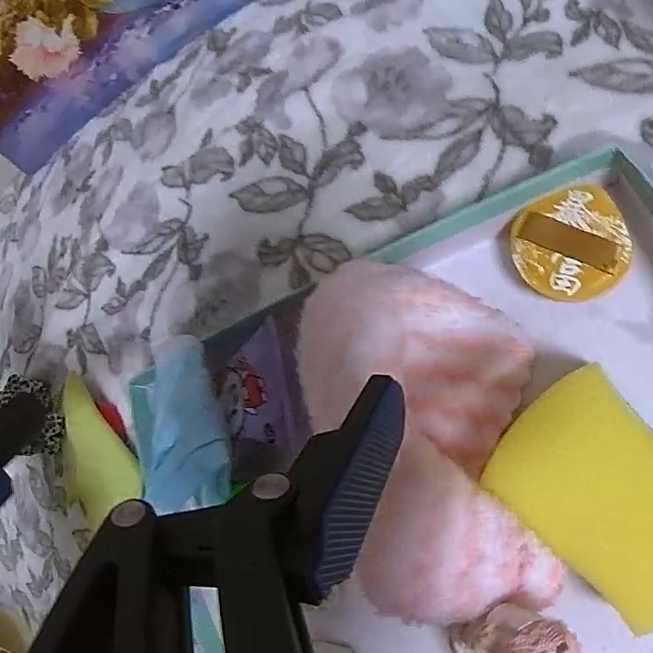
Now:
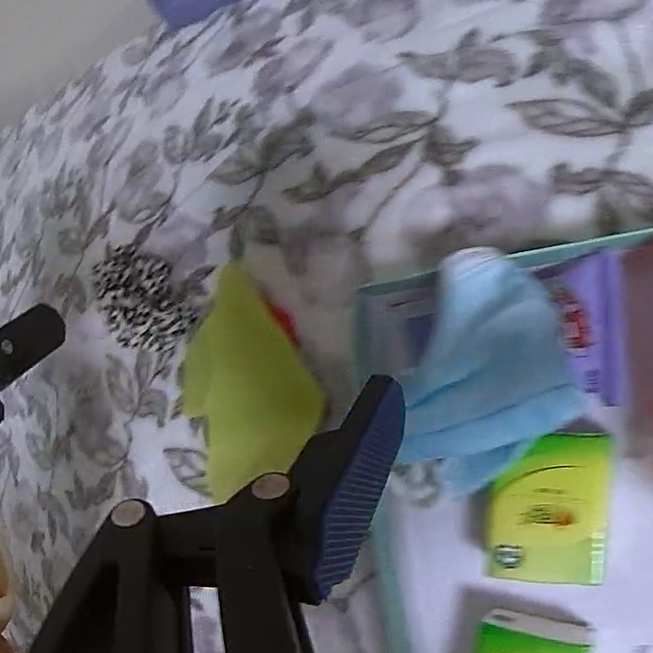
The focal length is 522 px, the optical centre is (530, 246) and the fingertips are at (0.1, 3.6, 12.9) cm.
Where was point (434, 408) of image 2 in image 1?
[160, 470]
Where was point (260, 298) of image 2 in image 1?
[92, 400]
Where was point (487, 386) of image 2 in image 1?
[178, 450]
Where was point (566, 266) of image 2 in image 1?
[247, 336]
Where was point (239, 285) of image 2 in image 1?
[78, 393]
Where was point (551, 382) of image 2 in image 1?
[201, 441]
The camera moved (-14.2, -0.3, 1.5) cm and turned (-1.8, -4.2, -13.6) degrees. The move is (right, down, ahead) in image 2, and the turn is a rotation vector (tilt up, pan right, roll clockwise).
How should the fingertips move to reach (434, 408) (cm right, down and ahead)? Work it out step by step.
Match in image 1: (160, 470)
Lens distortion: too large to triangulate
Estimated depth ≈ 18.1 cm
Right of the camera ≈ -3.5 cm
Down from the camera ≈ 5.9 cm
From the fingertips = (right, down, depth) - fingertips = (-3.5, 5.9, 18.1) - (0.1, 3.6, 12.9) = (-3.6, 2.3, 5.2) cm
Between the fingers? no
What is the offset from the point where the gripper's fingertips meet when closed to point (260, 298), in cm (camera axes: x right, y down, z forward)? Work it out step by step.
Match in image 1: (92, 400)
Lens distortion: too large to triangulate
Estimated depth ≈ 24.4 cm
Right of the camera ≈ -14.0 cm
Down from the camera ≈ 2.7 cm
From the fingertips = (right, down, depth) - fingertips = (-14.0, 2.7, 24.4) - (0.1, 3.6, 12.9) = (-14.1, -0.9, 11.5) cm
Between the fingers? no
